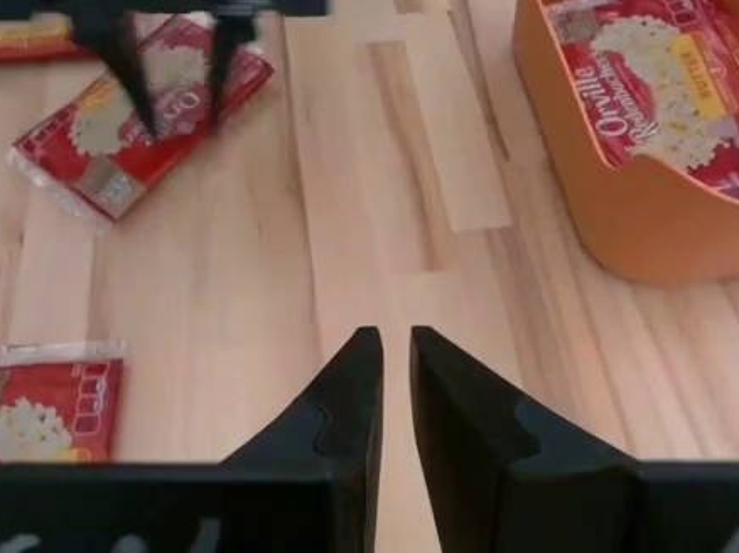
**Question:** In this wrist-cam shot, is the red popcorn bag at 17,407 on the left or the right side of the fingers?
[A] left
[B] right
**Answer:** A

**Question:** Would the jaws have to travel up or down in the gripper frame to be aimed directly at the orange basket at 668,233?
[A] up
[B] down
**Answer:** B

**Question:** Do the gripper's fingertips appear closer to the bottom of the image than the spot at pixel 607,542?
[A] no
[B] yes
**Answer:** A

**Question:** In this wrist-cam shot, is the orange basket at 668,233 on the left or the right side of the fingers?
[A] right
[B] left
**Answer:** A

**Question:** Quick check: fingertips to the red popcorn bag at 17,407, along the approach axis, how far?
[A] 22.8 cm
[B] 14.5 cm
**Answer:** B

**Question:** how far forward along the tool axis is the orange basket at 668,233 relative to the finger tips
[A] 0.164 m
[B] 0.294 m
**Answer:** A

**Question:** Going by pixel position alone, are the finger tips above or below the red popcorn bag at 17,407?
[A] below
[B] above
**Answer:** B

